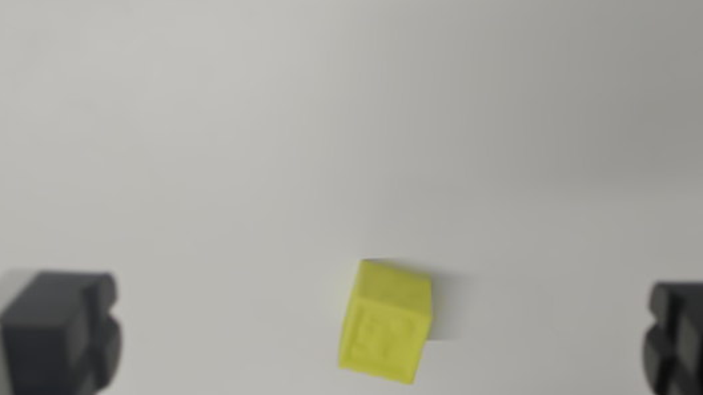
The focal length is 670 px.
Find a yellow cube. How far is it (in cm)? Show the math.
Position in the image: (386, 322)
Edges: (373, 375), (402, 267)
Apparent span = √((402 − 373)² + (375 − 267)²) = 112 px
Real span ≈ 7.8 cm
Depth = focal length × real span ÷ apparent span = 670 × 7.8 ÷ 112 = 46.7 cm
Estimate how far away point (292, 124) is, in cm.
47.9
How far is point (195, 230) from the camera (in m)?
0.500
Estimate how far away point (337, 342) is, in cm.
51.7
